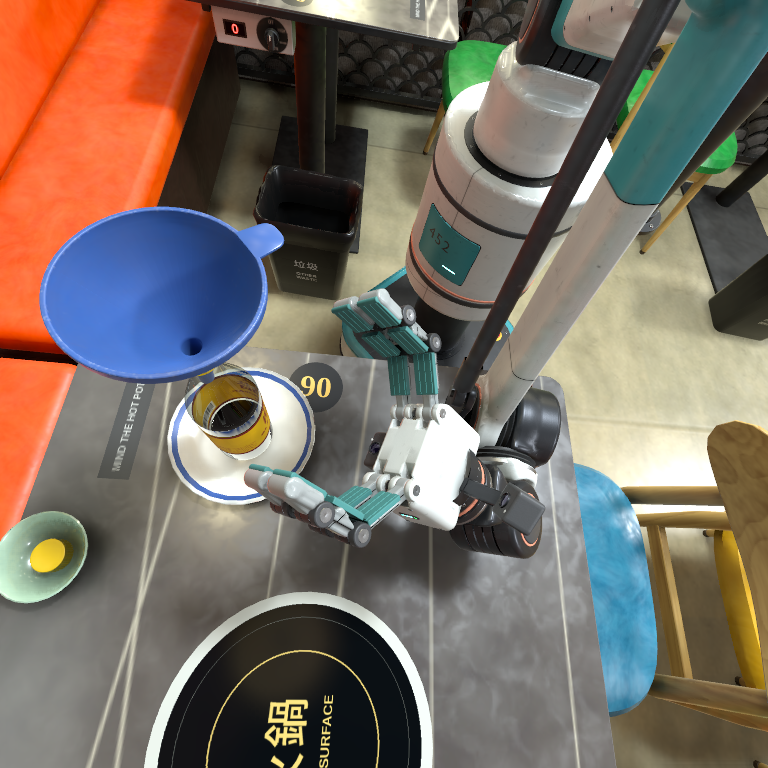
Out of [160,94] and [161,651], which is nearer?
[161,651]

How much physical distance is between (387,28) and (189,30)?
0.756m

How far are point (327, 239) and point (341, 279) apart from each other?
0.214 metres

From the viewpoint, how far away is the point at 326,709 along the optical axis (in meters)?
0.416

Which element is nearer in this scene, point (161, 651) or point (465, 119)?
point (161, 651)

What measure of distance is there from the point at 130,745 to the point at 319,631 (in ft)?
0.627

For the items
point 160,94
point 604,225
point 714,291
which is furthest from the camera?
point 714,291

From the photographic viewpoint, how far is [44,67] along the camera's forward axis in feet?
3.424

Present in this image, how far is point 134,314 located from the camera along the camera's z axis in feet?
0.865

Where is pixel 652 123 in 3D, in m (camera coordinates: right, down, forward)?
(0.152, -0.148, 0.234)

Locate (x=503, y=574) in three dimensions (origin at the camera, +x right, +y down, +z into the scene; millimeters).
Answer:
(142, 227, 490)

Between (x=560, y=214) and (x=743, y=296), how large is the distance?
1842mm

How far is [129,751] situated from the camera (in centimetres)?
38.3

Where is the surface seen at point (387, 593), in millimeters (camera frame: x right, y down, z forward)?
(4, 236, 464)

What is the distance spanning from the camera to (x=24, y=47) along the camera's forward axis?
3.239 feet

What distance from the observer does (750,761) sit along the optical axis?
3.646 feet

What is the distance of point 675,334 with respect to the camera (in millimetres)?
1649

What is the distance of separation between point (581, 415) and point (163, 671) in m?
1.392

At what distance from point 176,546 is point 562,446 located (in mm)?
495

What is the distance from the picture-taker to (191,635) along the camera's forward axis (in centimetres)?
42.4

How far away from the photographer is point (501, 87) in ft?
1.818

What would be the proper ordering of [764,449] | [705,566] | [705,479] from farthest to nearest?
1. [705,479]
2. [705,566]
3. [764,449]
